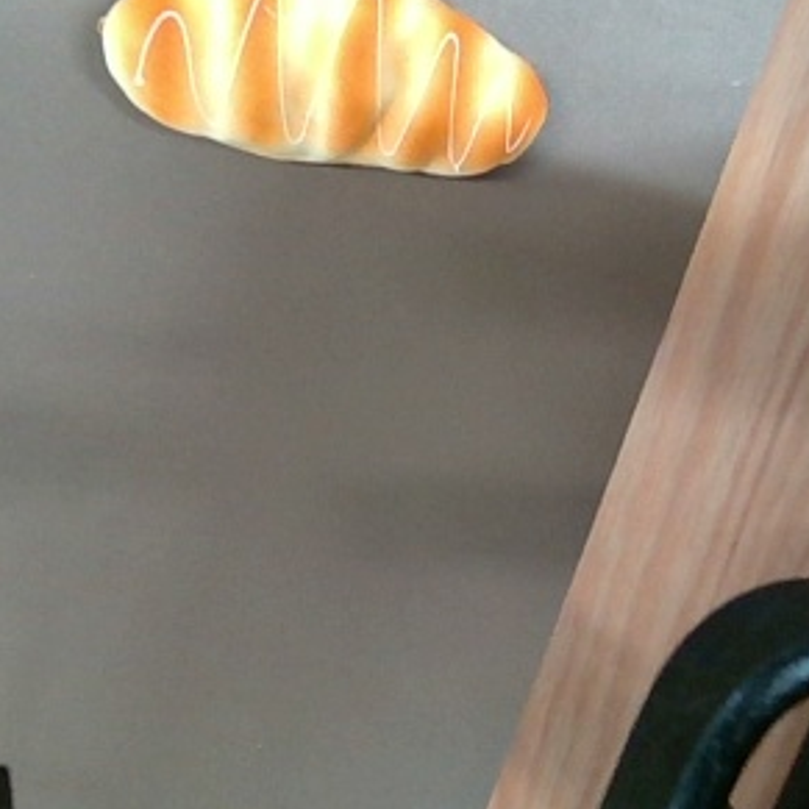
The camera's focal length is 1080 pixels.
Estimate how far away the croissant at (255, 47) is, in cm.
32.2
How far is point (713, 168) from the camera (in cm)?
37.9
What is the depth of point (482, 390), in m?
0.389
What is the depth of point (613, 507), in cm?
21.2
